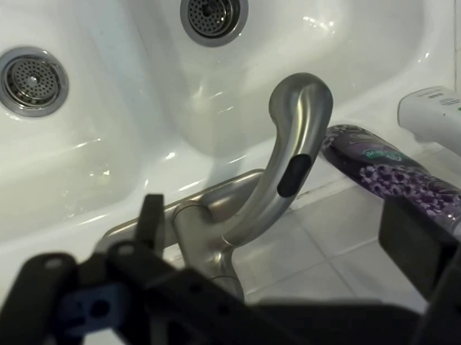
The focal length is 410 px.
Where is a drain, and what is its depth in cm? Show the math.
Position in the image: (215, 5)
Edges: (181, 10), (247, 10)
Size in pixels = 247 - 181 = 66 px
True size ≈ 11.2 cm
Depth = focal length * true size / size in pixels = 410 * 11.2 / 66 = 69.6 cm
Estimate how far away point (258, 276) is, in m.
0.53
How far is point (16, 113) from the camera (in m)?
0.67
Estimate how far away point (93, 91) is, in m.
0.68
